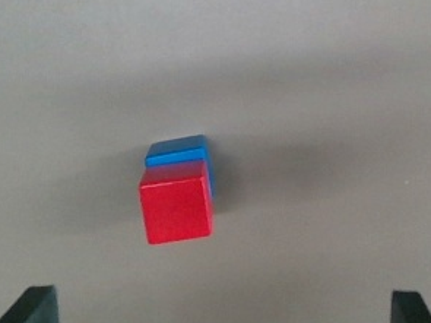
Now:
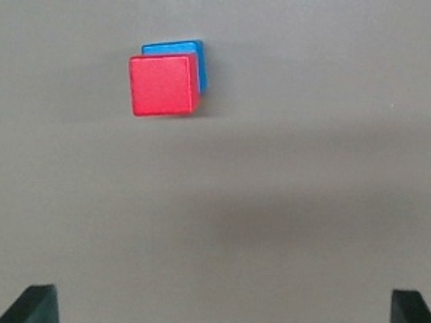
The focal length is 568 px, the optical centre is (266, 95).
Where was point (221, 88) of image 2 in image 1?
[228, 183]
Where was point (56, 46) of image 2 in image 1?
[44, 155]
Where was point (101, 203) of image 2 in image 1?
[110, 314]
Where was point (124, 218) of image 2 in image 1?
out of view
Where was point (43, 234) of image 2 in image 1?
out of view
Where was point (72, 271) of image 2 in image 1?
out of view
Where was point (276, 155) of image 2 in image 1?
[292, 245]
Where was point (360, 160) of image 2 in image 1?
[377, 240]
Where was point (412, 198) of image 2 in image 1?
out of view
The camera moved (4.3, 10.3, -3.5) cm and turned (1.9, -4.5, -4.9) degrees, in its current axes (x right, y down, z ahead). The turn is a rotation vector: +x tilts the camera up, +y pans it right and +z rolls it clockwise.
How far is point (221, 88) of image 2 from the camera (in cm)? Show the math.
Same point in image 1: (228, 183)
Lens distortion: small
With the camera's turn undone = (228, 183) rotated by (-1.9, 4.5, 4.9) degrees = (264, 200)
Shift in y = 200 - 88 = 112 px
Pixels from centre = 200 - 95 = 105 px
Depth = (focal length * move down - pixels from centre * move ahead) / shift = (568 * 10.3 - 105 * (-3.5)) / 112 = (5850.4 - (-367.5)) / 112 = 6217.9 / 112 = 55.5 cm
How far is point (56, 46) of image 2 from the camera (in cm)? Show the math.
Same point in image 1: (44, 155)
Lens distortion: small
With the camera's turn undone = (44, 155) rotated by (-1.9, 4.5, 4.9) degrees = (88, 155)
Shift in y = 155 - 46 = 109 px
Pixels from centre = 155 - 95 = 60 px
Depth = (focal length * move down - pixels from centre * move ahead) / shift = (568 * 10.3 - 60 * (-3.5)) / 109 = (5850.4 - (-210)) / 109 = 6060.4 / 109 = 55.6 cm
